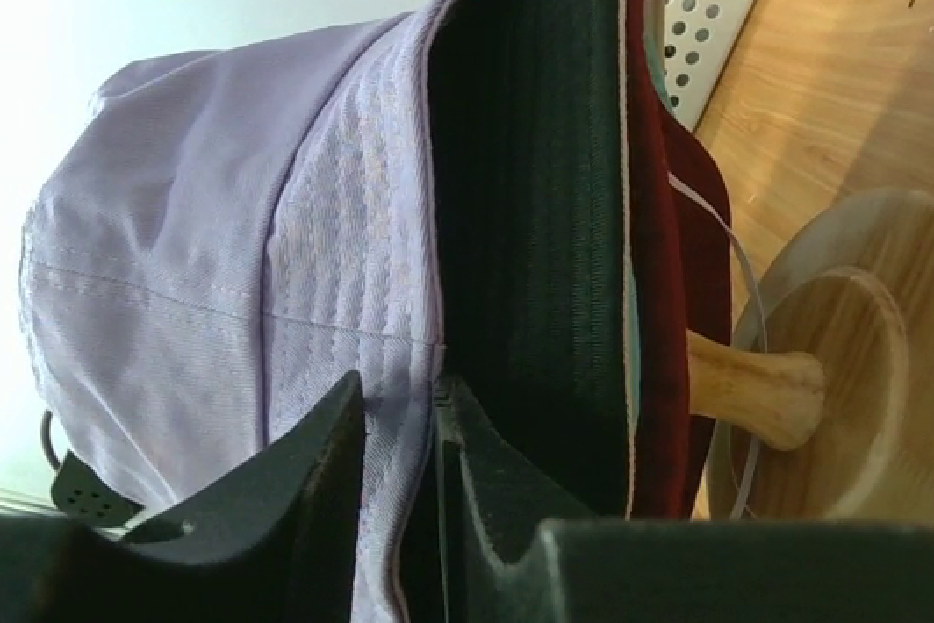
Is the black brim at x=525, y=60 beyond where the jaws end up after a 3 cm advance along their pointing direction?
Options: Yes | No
Yes
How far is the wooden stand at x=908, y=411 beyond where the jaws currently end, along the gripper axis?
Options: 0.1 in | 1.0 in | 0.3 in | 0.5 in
1.0 in
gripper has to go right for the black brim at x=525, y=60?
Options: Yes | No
Yes
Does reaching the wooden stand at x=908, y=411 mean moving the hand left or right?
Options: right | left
right
